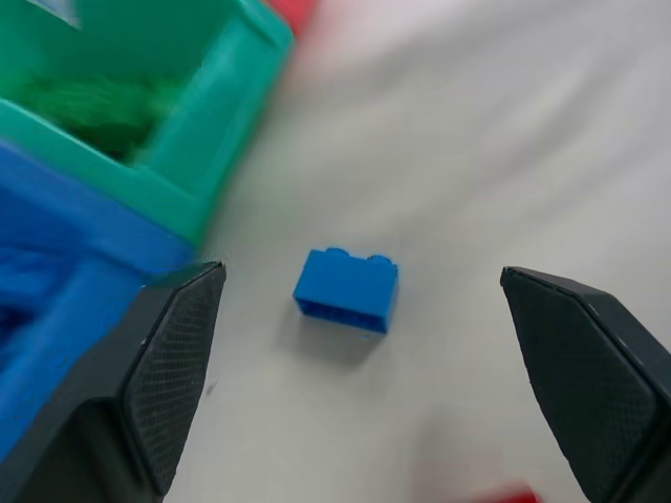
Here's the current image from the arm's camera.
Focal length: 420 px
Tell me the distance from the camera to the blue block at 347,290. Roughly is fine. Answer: 15 cm.
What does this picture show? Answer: A small toy brick sits on a pale surface between two dark gripper fingers, with colourful bins off to one side.
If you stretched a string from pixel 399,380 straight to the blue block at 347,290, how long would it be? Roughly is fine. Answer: 3 cm.
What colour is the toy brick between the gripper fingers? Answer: The brick is blue.
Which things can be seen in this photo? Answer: Gripper fingers, a toy brick, bins, a pale surface
